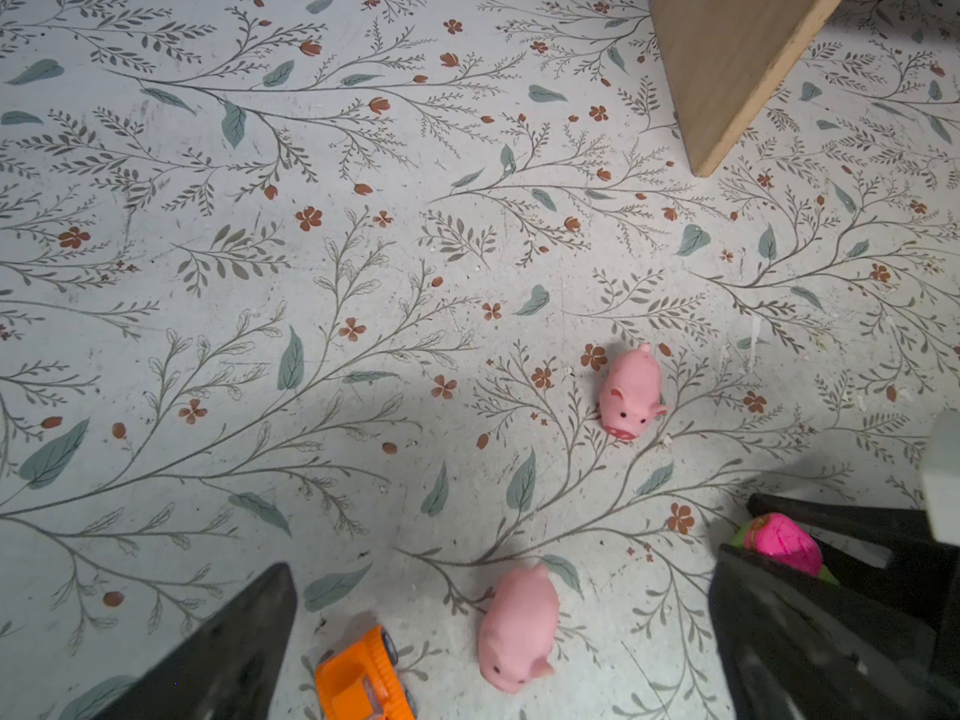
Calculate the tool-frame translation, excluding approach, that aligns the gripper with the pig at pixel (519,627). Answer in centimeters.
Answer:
Right 0.9 centimetres, then down 9.2 centimetres.
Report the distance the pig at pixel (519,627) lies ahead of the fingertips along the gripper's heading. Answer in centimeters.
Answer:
4.8 centimetres.
